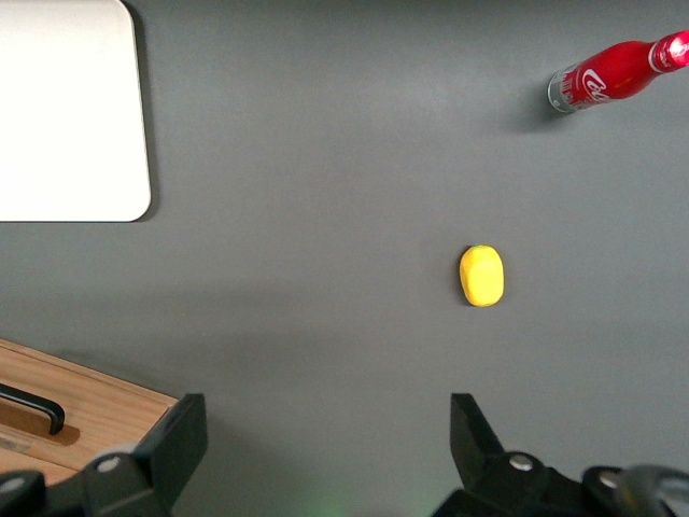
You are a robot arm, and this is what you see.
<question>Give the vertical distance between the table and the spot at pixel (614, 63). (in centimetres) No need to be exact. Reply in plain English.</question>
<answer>The spot at pixel (614, 63) is 12 cm above the table.</answer>
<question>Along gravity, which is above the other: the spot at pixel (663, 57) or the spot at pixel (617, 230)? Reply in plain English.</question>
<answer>The one that's higher is the spot at pixel (663, 57).</answer>
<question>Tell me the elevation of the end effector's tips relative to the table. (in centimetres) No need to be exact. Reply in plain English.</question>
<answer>The fingertips are 39 cm off the table.</answer>
